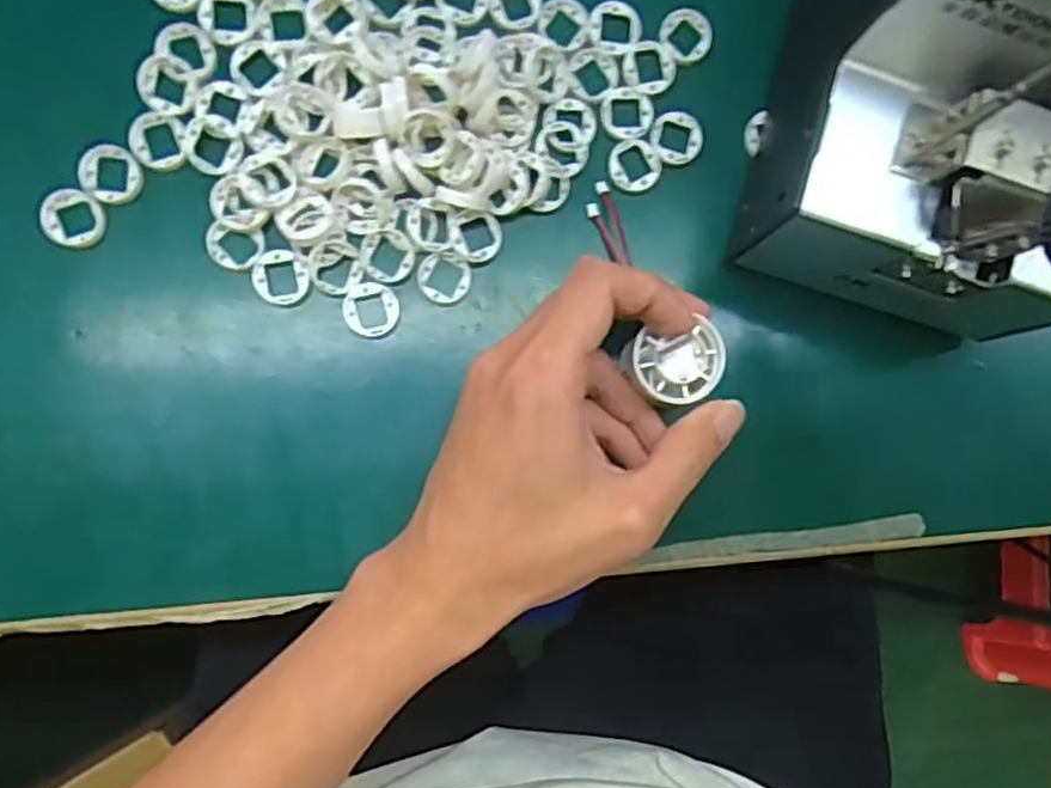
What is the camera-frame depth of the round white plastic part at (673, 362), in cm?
32.4
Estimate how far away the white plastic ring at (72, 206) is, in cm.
32.4
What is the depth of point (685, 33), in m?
0.355
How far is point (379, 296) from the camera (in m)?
0.337
